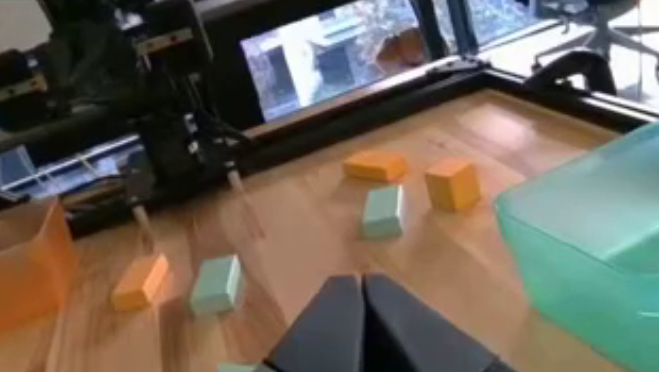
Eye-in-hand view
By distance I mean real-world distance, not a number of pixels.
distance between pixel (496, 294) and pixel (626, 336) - 0.112 metres
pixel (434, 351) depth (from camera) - 0.078 metres
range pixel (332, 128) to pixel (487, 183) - 0.253 metres
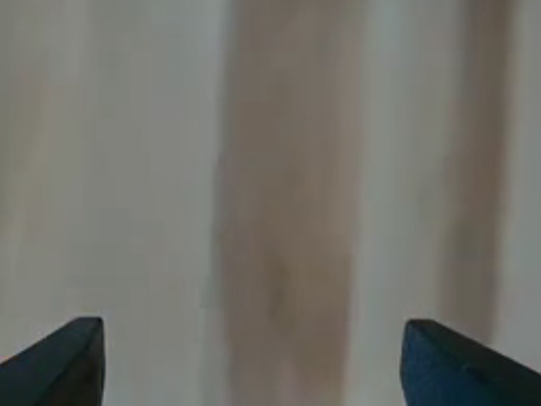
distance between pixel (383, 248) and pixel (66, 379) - 0.146 metres
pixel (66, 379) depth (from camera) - 0.079 metres
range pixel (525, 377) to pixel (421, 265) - 0.127 metres
